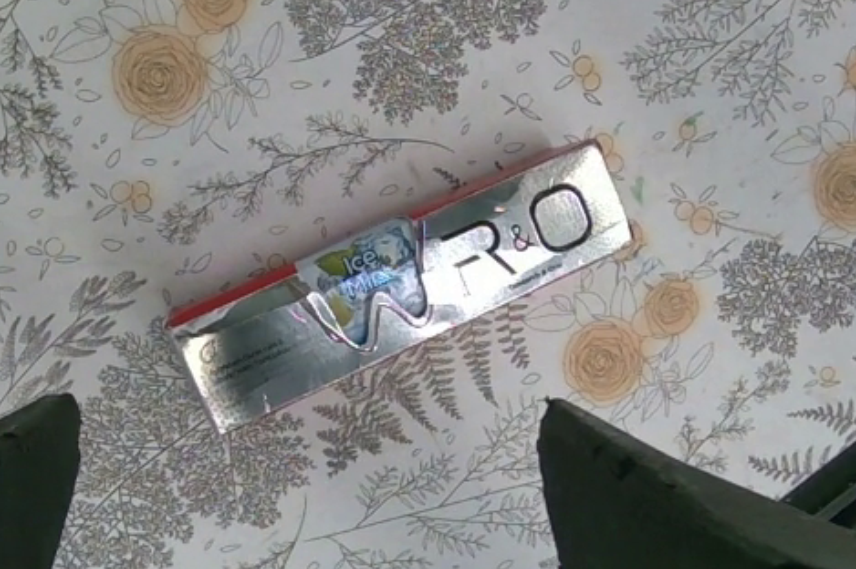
which way to nudge the arm for the toothpaste box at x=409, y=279, left or right From what I can see, right.
How far ahead, along the approach direction, is the toothpaste box from the gripper fingers? Roughly 0.129 m.
